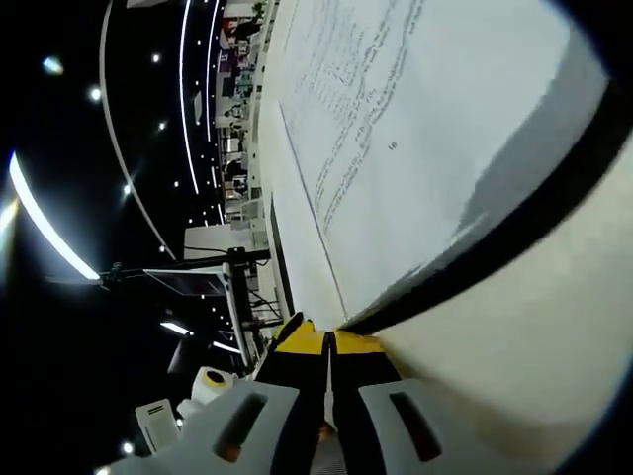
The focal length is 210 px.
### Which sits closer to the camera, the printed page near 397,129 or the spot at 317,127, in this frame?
the printed page near 397,129

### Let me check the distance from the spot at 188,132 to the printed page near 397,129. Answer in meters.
5.973 m

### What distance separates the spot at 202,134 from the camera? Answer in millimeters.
4644 mm

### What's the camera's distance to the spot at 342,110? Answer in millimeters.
80 mm

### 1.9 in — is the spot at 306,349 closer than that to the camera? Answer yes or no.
no

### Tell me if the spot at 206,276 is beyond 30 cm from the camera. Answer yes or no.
yes

